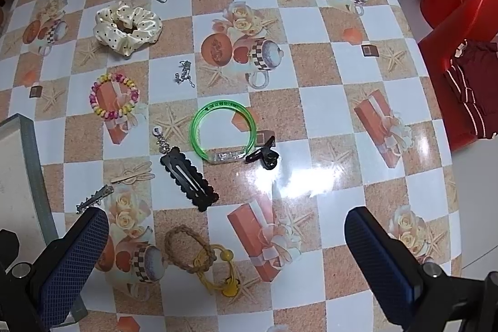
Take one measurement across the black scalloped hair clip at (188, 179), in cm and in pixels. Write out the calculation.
Actual size ≈ 8.2 cm
Opposite edges: (166, 152), (211, 206)
Size in pixels = sqrt((211 - 166)^2 + (206 - 152)^2) = 70 px
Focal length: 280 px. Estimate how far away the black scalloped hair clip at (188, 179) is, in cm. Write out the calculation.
Depth = focal length * actual size / size in pixels = 280 * 8.2 / 70 = 32.8 cm
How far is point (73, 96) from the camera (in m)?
0.363
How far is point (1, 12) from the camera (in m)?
0.655
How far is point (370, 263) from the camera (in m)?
0.084
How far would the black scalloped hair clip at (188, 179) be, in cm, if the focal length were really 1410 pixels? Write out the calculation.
Depth = focal length * actual size / size in pixels = 1410 * 8.2 / 70 = 165.2 cm
